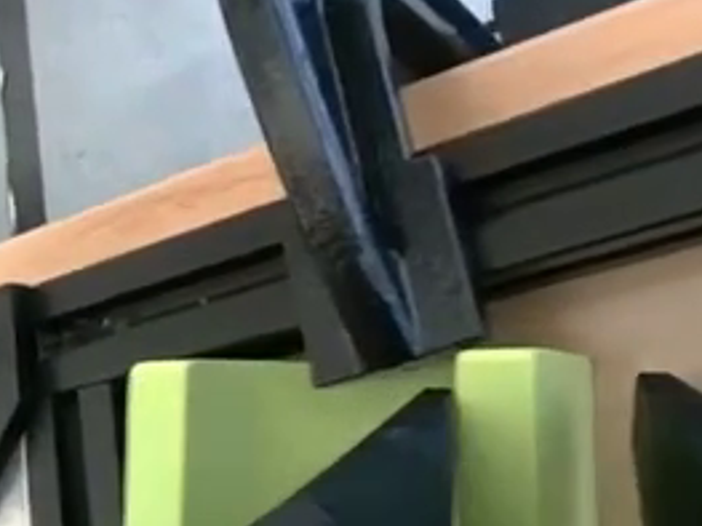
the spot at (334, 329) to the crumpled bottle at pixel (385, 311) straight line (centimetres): crumpled bottle not visible
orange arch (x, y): not in the image
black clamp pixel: (332, 129)
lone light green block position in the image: (492, 471)
